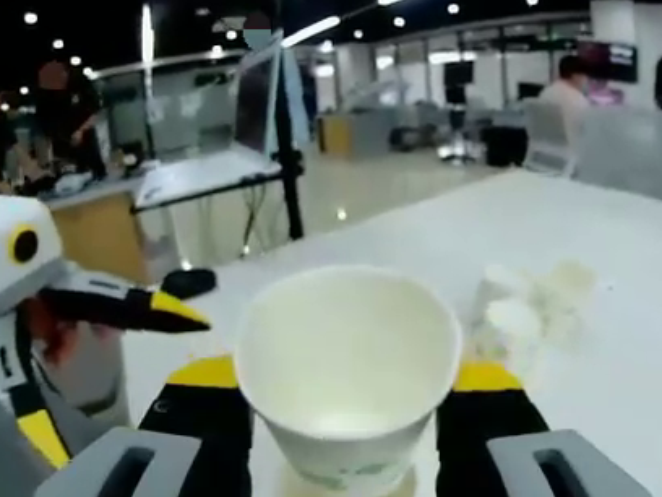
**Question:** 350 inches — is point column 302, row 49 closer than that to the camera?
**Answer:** yes

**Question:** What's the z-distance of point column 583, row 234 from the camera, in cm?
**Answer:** around 54.9 centimetres

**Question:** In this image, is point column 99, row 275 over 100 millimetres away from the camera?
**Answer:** yes

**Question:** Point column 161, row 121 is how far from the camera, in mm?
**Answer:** around 5019 millimetres

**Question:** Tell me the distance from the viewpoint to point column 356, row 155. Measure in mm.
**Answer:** around 5015 millimetres

